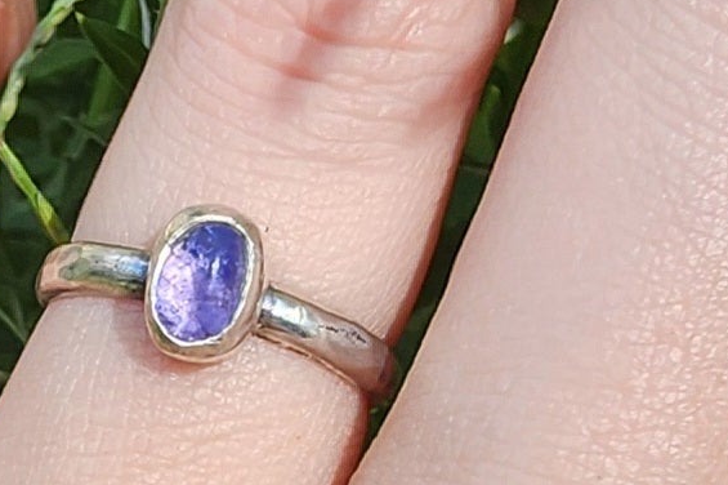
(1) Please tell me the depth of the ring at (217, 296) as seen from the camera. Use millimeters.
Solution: About 158 mm
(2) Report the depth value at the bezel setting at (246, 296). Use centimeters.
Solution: About 15.7 cm
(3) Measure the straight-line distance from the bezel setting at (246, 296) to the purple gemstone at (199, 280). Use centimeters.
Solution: About 0.3 cm
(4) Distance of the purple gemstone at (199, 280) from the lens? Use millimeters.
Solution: About 158 mm
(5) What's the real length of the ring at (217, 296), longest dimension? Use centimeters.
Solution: About 2.1 cm
